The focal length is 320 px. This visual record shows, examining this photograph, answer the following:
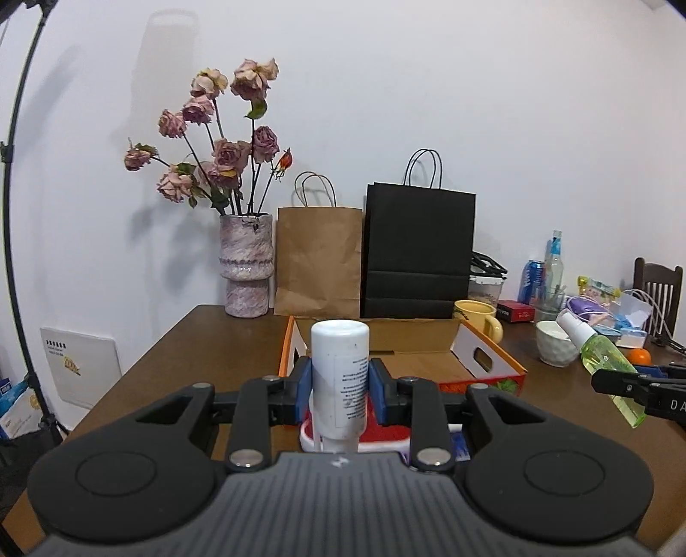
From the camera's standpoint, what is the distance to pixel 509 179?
0.792m

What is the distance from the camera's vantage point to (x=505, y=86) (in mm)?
719

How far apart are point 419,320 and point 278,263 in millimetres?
376

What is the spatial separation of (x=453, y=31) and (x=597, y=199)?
2.382 ft

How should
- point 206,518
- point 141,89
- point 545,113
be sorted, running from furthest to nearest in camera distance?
point 545,113
point 141,89
point 206,518

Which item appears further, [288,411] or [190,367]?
[190,367]

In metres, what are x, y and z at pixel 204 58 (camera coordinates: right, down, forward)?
(-0.381, -0.634, 0.668)

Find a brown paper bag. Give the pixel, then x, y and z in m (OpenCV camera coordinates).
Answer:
(318, 262), at (-0.053, -0.056, 0.761)

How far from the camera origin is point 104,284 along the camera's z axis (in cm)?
80.9

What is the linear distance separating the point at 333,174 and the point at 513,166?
0.521m

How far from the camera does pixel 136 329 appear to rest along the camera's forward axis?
2.789 feet

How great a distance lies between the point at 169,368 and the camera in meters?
0.473

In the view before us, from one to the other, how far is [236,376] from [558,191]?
1.007m

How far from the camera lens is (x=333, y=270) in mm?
759

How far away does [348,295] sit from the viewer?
0.762m

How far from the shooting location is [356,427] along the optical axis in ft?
0.460

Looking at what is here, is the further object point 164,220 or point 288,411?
point 164,220

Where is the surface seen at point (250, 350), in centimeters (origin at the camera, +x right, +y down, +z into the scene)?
(-17.0, 12.2, 57.6)
